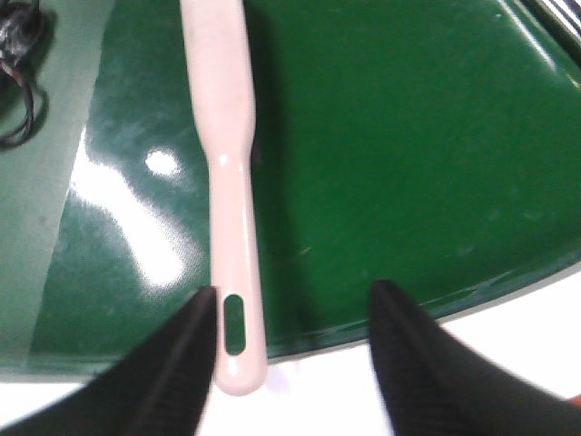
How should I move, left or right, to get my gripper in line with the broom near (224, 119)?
Left for the broom near (224, 119).
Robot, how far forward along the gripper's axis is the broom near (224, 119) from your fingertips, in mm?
That'd be 166 millimeters.
